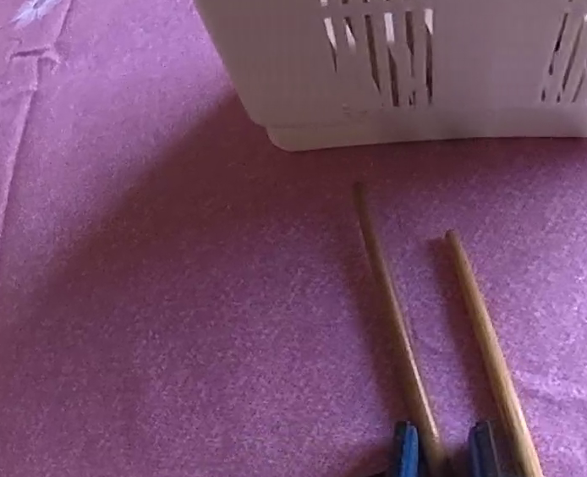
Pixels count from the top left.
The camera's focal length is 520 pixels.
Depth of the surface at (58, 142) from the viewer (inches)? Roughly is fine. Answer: 8 inches
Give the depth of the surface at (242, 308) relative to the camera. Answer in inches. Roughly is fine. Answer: 6 inches
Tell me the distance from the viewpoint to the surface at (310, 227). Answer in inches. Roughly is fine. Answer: 6 inches
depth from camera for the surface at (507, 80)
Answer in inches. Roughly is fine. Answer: 5 inches
